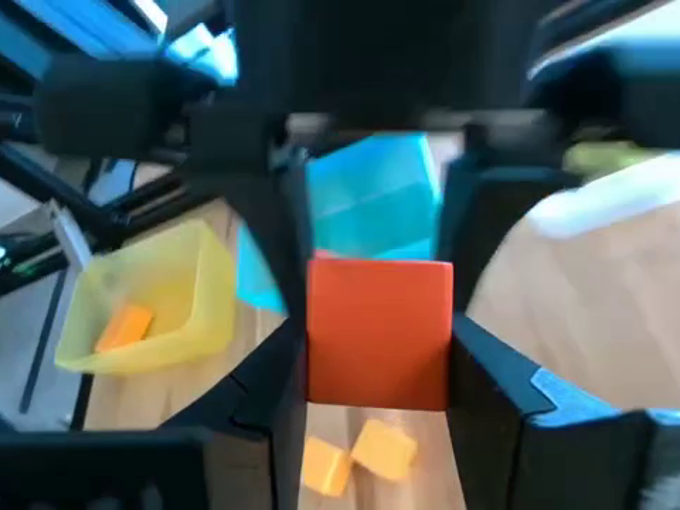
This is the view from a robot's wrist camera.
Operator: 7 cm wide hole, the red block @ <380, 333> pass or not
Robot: yes
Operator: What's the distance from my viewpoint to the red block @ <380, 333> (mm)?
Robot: Close to 95 mm.
